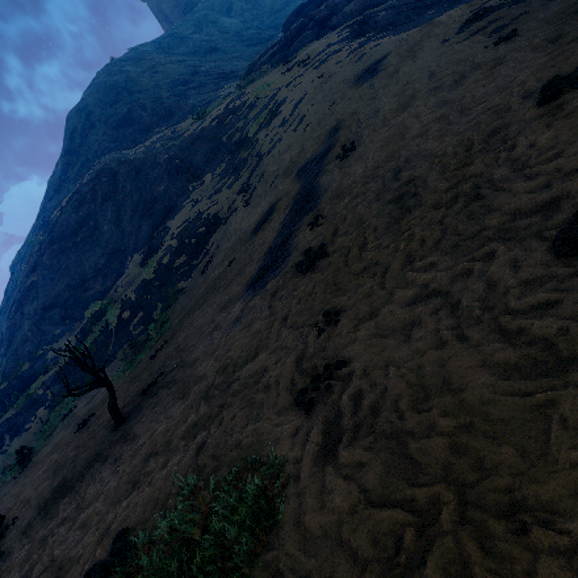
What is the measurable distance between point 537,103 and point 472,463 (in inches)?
177

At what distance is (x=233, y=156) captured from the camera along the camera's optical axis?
1912 centimetres

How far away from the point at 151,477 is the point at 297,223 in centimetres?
588

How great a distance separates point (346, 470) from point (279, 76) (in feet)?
68.3

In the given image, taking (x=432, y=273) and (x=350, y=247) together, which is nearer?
(x=432, y=273)

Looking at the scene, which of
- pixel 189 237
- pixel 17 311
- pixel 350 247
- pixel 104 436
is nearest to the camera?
pixel 350 247

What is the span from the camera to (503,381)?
2.32 metres

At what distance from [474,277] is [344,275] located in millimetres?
2179

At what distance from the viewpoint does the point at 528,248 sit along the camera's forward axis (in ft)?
10.0

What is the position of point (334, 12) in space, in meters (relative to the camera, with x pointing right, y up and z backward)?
(3.17, 19.67, -28.53)

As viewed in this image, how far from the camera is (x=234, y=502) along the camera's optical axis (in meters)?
2.99

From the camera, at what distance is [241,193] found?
16.2 metres

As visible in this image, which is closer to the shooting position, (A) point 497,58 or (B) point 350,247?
(B) point 350,247

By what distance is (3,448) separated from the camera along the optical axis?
61.5ft

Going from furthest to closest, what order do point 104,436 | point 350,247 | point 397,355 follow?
1. point 104,436
2. point 350,247
3. point 397,355

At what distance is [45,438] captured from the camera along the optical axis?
15866 millimetres

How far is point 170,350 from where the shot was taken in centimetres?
1051

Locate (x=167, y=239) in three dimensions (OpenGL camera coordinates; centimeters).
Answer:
(-564, 230, -1871)

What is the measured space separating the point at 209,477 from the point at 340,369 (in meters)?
1.52

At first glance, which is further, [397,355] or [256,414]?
[256,414]

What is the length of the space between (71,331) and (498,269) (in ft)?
80.8

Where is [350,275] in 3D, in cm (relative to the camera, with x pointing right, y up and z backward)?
(71, 19, -518)

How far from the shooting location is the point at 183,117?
31.9 meters
